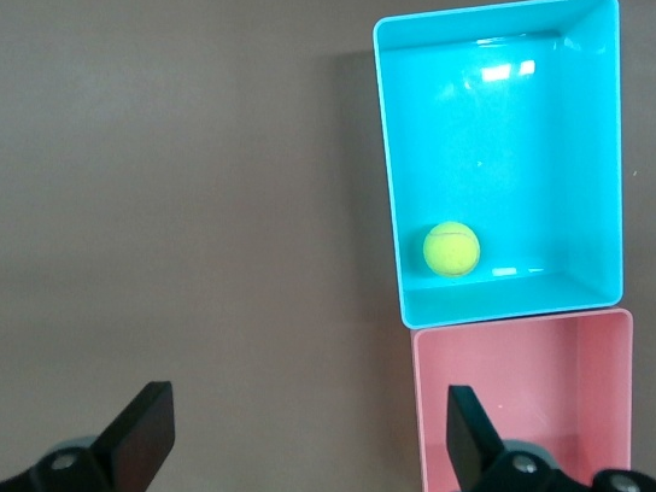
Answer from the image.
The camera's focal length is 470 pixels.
Between the yellow-green tennis ball and the pink bin located at 550,378, the more distant from the lens is the pink bin.
The span of the blue bin located at 502,94 from edge to edge is 24.7 cm.
The physical width of the yellow-green tennis ball comes out to 6.2 cm.
